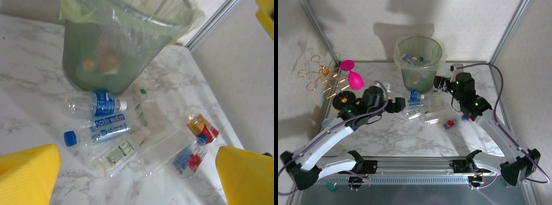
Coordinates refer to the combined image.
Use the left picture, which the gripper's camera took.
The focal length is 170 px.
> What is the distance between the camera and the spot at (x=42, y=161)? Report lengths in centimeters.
8.0cm
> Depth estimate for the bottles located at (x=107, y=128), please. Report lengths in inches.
15.0in
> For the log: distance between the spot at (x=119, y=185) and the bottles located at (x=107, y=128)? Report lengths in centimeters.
13.5cm
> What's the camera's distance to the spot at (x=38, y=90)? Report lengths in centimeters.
40.8cm
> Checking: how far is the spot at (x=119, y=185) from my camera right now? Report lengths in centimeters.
38.4cm
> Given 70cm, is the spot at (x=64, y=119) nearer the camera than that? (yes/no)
yes
